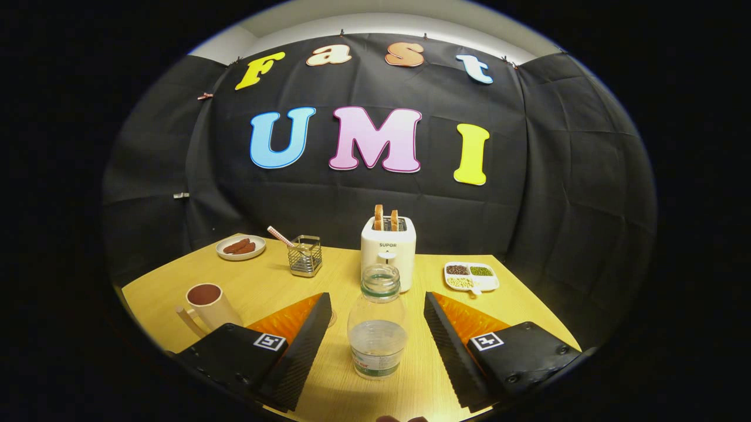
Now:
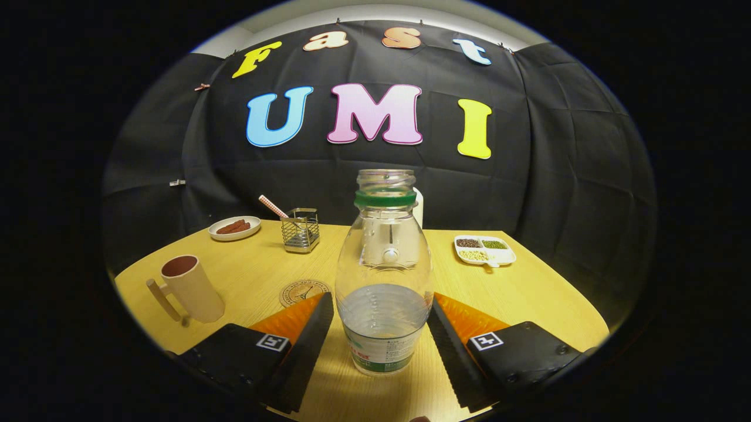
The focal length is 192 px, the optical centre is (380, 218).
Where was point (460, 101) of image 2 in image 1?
[459, 125]
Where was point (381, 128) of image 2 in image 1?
[380, 155]
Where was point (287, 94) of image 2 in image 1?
[290, 113]
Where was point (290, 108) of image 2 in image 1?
[292, 130]
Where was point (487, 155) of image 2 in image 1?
[482, 181]
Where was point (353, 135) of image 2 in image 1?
[354, 162]
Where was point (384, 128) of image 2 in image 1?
[383, 156]
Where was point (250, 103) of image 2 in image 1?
[253, 120]
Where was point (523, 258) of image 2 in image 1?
[506, 285]
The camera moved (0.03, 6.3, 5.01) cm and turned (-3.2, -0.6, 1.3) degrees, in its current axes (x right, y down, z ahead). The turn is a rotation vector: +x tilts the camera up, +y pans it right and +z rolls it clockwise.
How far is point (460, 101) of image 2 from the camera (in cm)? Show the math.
Same point in image 1: (459, 125)
Lens distortion: too large to triangulate
Depth by eye: about 59.0 cm
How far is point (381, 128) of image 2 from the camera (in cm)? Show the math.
Same point in image 1: (380, 155)
Lens distortion: too large to triangulate
Depth by eye: about 62.0 cm
